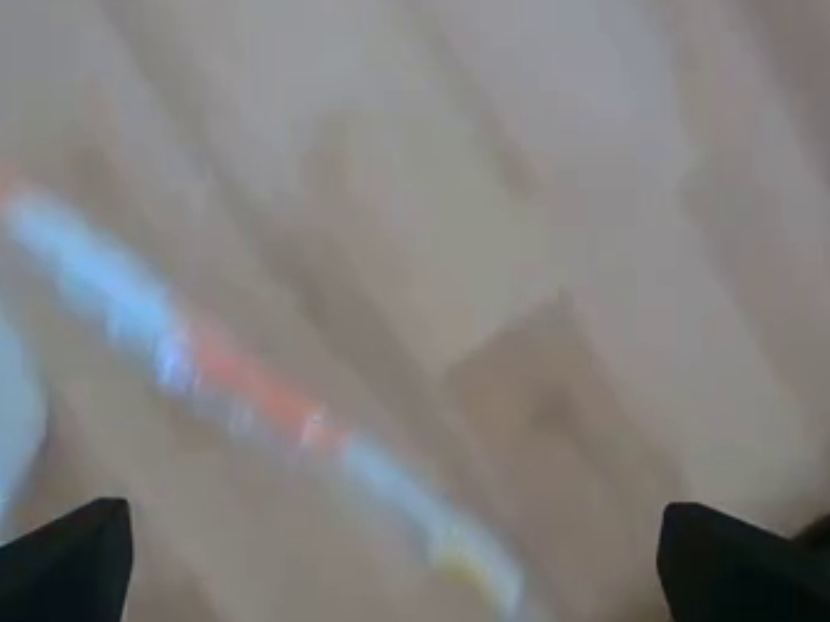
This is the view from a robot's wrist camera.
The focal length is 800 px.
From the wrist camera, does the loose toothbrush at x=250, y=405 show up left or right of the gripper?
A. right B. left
B
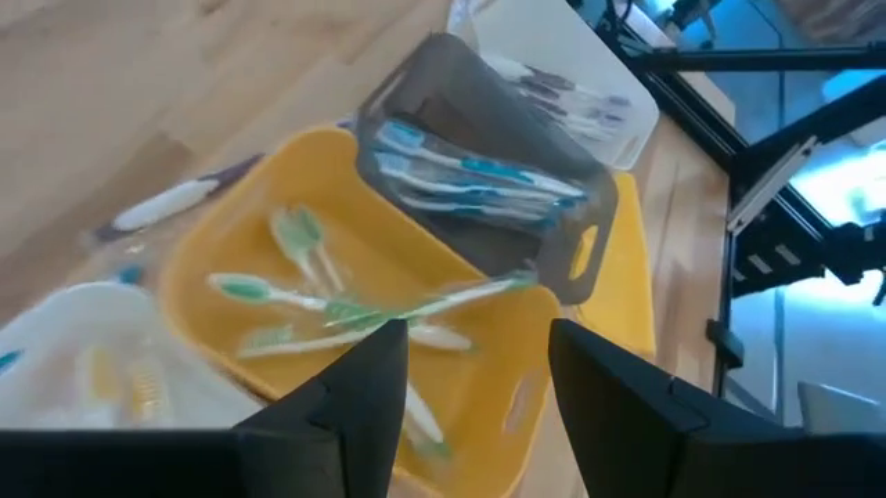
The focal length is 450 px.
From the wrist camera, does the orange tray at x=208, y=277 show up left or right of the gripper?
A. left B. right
A
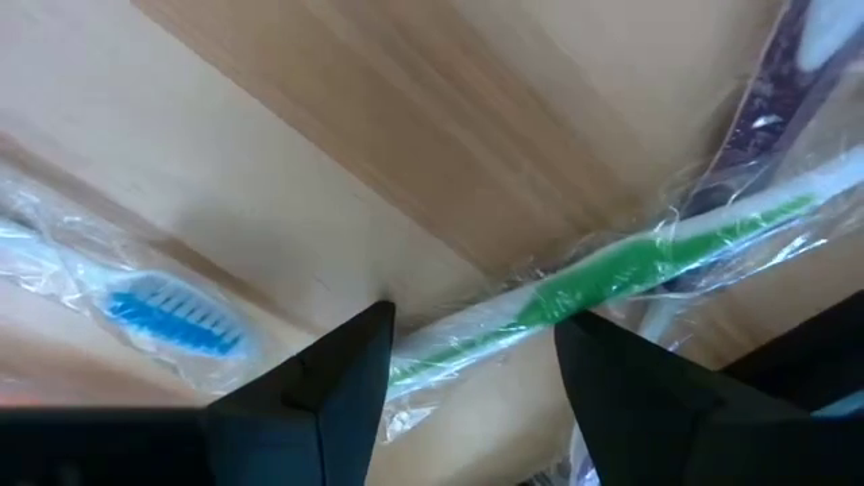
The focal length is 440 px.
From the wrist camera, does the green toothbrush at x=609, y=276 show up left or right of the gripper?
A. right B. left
A
